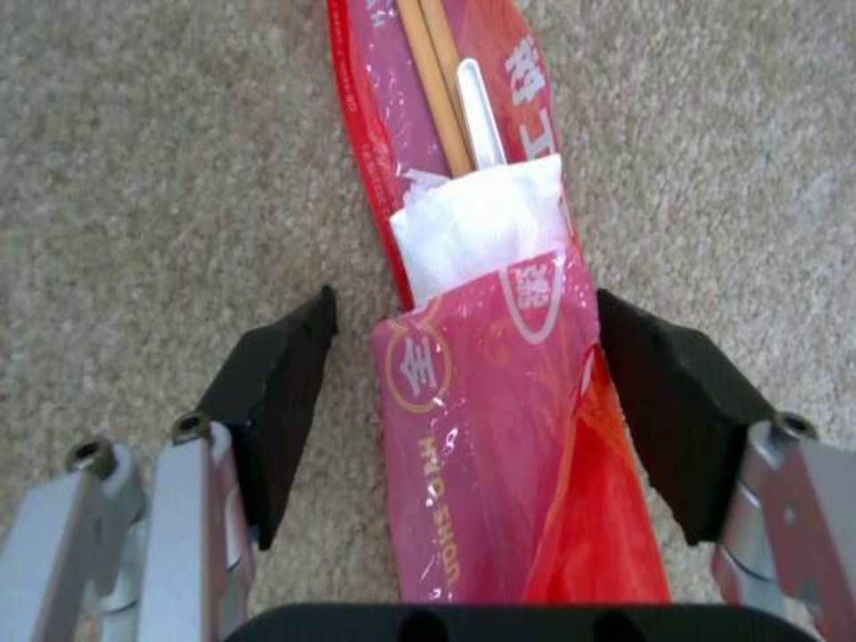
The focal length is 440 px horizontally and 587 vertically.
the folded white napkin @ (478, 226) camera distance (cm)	11.5
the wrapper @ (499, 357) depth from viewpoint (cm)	10.7
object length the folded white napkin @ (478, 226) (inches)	1.7
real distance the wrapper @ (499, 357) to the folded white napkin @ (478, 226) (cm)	2.7
